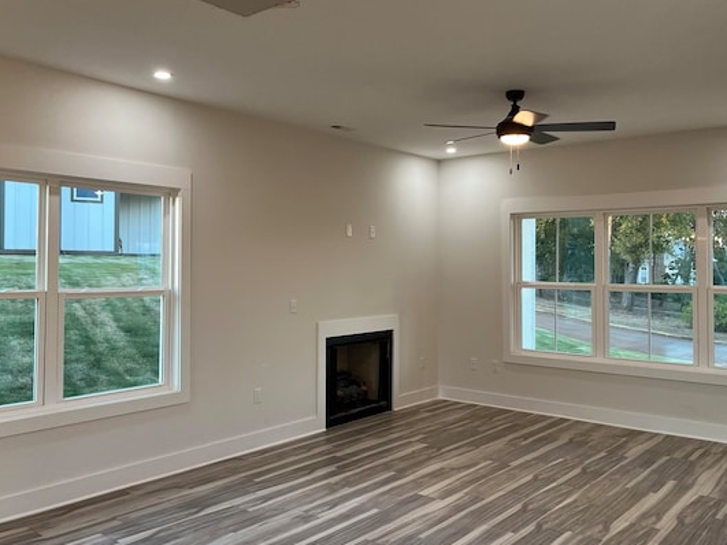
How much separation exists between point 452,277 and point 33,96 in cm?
465

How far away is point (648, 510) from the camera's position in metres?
3.92

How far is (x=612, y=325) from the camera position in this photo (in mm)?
6172

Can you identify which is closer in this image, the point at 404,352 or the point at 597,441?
the point at 597,441

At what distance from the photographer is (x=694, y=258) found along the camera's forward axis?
224 inches

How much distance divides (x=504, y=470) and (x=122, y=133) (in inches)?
146

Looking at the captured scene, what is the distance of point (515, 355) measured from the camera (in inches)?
261

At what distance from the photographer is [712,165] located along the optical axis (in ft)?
18.0

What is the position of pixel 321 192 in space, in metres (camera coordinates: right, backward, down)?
(-0.40, -5.76, -0.75)

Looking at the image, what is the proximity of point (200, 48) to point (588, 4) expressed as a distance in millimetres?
2098

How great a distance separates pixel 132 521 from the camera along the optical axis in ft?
12.1

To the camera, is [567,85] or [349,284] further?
[349,284]

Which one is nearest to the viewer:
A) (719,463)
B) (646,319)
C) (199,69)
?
(199,69)

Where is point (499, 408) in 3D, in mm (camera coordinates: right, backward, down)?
(1466, -6677, 1471)

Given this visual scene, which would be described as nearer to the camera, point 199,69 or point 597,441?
point 199,69

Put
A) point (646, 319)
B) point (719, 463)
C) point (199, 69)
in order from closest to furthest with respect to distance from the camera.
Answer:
point (199, 69) < point (719, 463) < point (646, 319)

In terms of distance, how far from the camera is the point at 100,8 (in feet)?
9.71

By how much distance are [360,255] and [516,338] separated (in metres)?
2.00

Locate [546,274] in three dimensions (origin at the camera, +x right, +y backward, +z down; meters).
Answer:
(1.97, -6.58, 0.02)

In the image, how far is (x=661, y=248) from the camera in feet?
19.3

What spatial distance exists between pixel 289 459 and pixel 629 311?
3601 mm

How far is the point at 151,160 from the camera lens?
4.42 metres

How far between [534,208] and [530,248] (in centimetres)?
47
